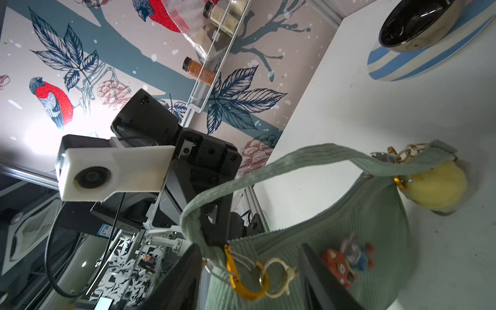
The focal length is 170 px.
1. If this photo were mirrored top-to-bottom, would the orange carabiner at x=235, y=279 appear on the left or right of the decoration at x=349, y=257?
left
2. Suppose the camera faces due south. Is the orange carabiner at x=235, y=279 on the east or west side of the decoration at x=349, y=257?
east
3. If you listed the objects in the order a Hebrew reader scans a line, which comes last, the yellow pompom at x=437, y=185 or the cream clasp at x=282, y=277?
the cream clasp
4. From the camera's view, which way, left or right, would the yellow pompom at x=437, y=185 need to slide to meet the gripper?
left
